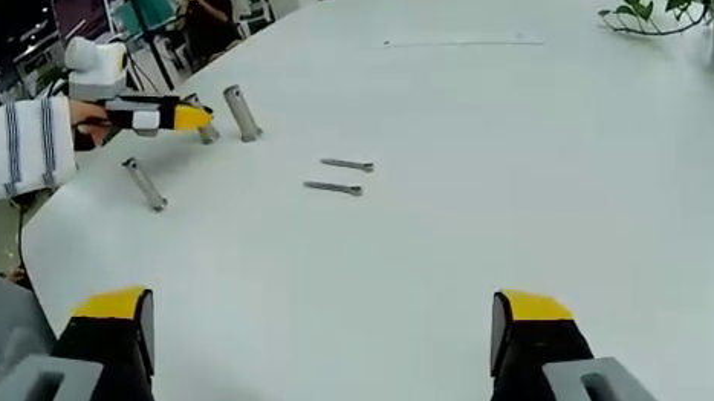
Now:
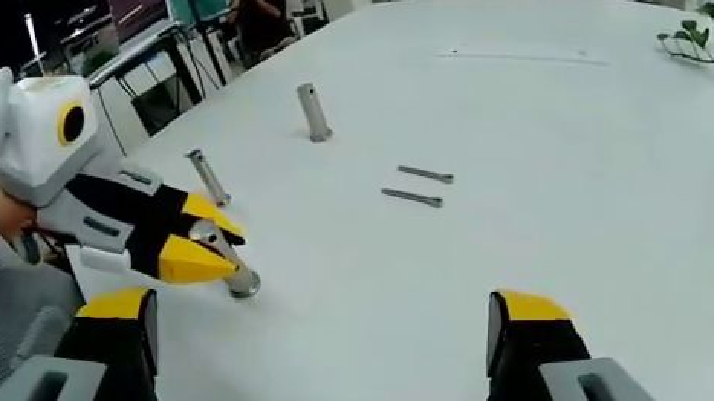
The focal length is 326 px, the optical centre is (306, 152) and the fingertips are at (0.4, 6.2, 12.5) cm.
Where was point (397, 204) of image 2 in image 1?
[319, 196]
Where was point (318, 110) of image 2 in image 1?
[246, 111]
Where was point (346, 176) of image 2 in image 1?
[273, 174]
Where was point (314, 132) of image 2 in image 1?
[244, 132]
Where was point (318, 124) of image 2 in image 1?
[247, 124]
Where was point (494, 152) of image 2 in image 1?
[419, 139]
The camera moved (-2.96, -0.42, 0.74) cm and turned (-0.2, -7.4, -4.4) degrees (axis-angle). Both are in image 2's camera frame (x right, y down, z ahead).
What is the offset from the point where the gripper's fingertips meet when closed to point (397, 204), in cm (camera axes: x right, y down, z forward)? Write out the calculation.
In image 1: (319, 196)
Lens distortion: too large to triangulate
Depth: about 24.6 cm
Right of the camera: about 7.1 cm
Down from the camera: about 4.0 cm
From the fingertips = (right, down, depth) - fingertips = (7.1, 4.0, 24.6) - (0.4, 6.2, 12.5) = (6.7, -2.2, 12.1) cm
Between the fingers? no
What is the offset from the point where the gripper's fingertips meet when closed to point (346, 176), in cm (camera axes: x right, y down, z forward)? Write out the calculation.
In image 1: (273, 174)
Lens distortion: small
With the camera's turn undone = (273, 174) rotated by (0.2, 7.4, 4.4) degrees = (314, 172)
Parallax in x = 314 - 346 = -32 px
Pixels from centre = 314 - 306 = 8 px
Depth = (focal length * move right - pixels from centre * move ahead) / parallax = (326 * (-2.96) - 8 * 0.74) / (-32) = (-964.96 - 5.92) / (-32) = -970.88 / (-32) = 30.3 cm
Right of the camera = (x - centre x) * depth / focal length = (346 - 306) * 30.3 / 326 = 3.7 cm
Down from the camera = (y - centre y) * depth / focal length = (176 - 152) * 30.3 / 326 = 2.2 cm
From the fingertips = (right, down, depth) - fingertips = (3.7, 2.2, 30.3) - (0.4, 6.2, 12.5) = (3.3, -4.0, 17.8) cm
Between the fingers? no
